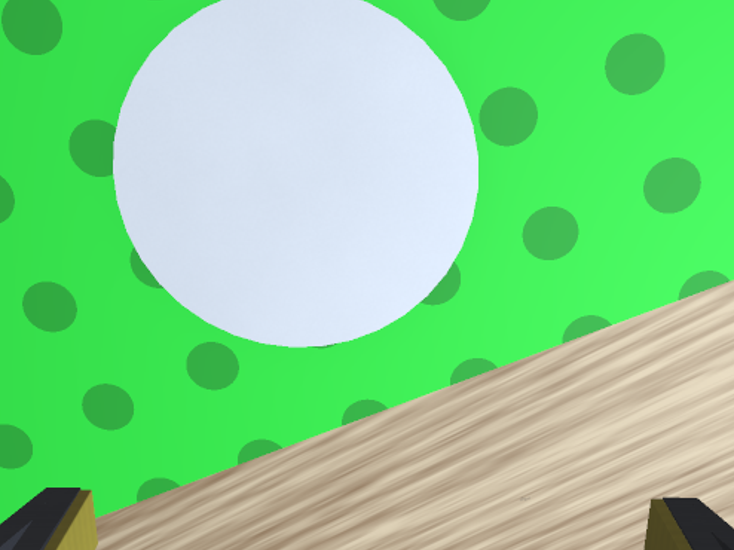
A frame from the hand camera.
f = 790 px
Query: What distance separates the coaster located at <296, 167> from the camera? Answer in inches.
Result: Around 7.8 in.
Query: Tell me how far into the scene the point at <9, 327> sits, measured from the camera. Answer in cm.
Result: Around 21.6 cm.
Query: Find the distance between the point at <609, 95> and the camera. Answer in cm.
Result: It's roughly 19.6 cm from the lens.
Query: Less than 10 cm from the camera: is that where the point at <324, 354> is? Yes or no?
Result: No
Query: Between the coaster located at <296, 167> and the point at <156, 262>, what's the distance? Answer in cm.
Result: Estimated: 4.5 cm.
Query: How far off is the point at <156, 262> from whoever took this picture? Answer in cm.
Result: Maybe 20.6 cm.
